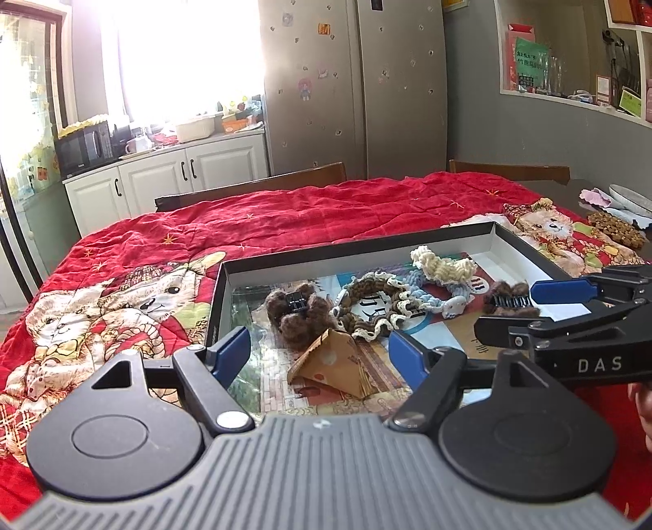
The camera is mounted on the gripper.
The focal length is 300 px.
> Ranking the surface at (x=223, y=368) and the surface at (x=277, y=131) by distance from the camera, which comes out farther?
surface at (x=277, y=131)
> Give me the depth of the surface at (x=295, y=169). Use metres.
1.33
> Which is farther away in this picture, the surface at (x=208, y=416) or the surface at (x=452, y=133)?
surface at (x=452, y=133)
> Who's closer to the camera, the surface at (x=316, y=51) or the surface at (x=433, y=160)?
surface at (x=316, y=51)
